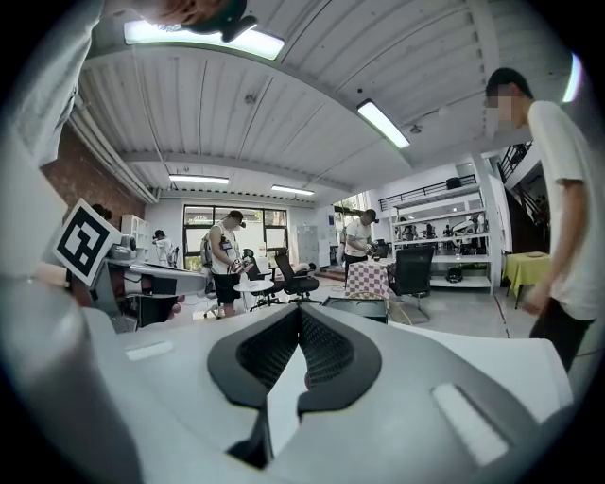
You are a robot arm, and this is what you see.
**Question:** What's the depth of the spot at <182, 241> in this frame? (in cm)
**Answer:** 357.9

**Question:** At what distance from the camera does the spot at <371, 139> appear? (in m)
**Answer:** 2.098

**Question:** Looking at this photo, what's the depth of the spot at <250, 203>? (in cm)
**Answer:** 464.0

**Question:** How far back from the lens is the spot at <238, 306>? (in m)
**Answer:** 2.498

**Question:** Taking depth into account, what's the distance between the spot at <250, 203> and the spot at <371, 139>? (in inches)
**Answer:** 156.5

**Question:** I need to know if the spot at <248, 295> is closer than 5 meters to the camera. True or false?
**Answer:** true

